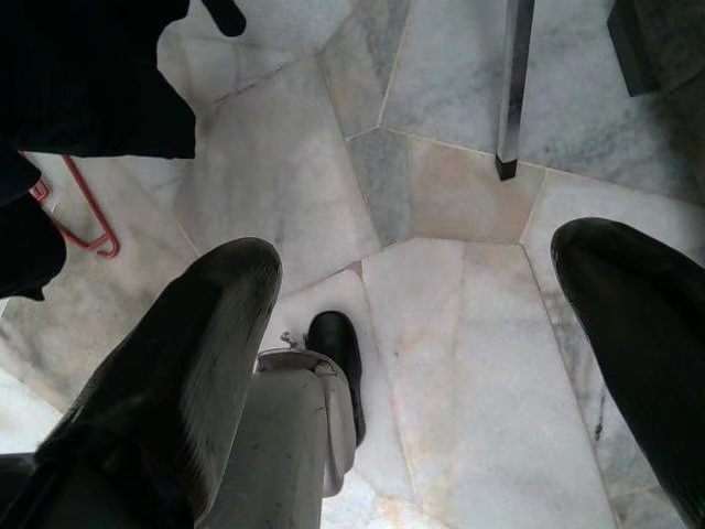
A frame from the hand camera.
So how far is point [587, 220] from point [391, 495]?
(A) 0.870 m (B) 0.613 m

B

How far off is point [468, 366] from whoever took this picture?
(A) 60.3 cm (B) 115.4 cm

A

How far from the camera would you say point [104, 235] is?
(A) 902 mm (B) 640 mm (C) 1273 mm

B

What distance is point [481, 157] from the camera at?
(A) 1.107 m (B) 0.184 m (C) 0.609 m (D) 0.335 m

C

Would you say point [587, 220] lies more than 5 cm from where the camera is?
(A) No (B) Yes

B

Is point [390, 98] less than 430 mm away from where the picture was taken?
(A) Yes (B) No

B

